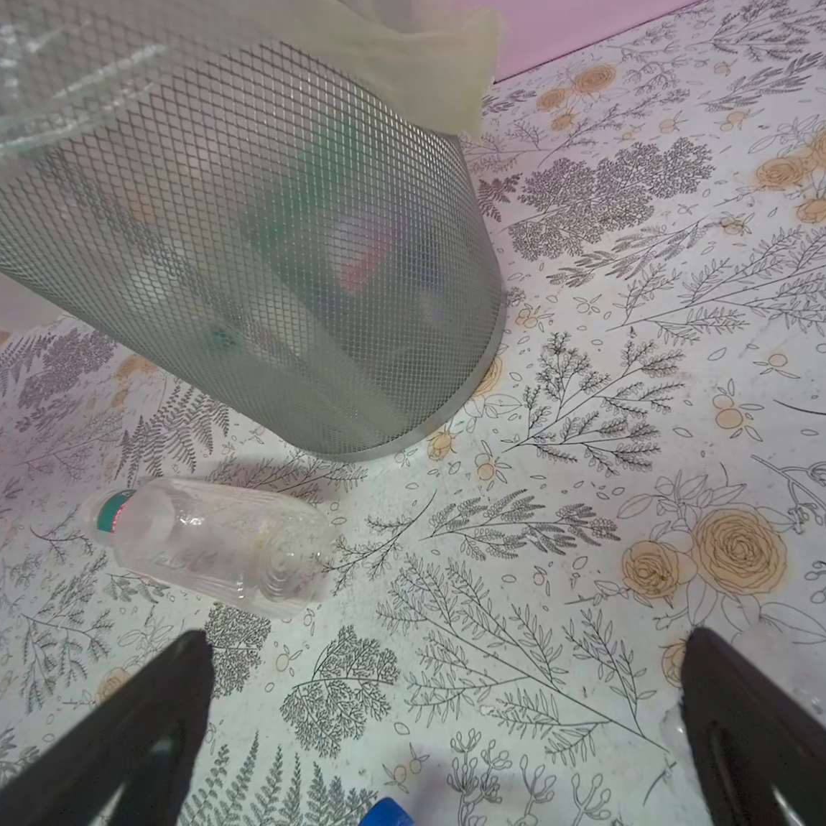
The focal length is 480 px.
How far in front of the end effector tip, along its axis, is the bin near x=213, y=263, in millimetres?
about 123 millimetres
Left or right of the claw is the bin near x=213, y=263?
left
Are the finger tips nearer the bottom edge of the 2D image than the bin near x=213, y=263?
yes
